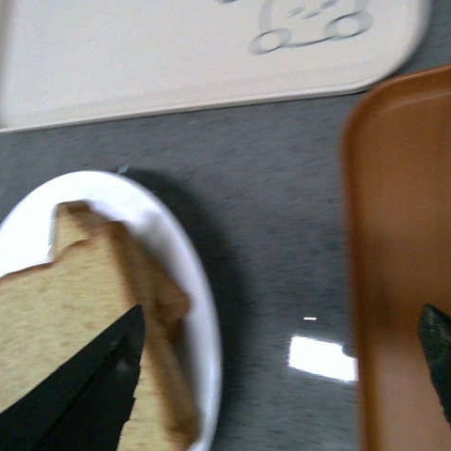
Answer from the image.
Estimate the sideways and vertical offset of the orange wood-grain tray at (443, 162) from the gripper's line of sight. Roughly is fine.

8 centimeters right; 1 centimeter up

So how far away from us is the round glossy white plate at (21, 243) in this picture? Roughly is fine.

about 28 centimeters

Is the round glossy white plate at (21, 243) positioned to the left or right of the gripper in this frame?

left

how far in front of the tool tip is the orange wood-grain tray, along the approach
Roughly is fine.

about 8 centimeters

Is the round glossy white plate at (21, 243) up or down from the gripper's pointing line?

down

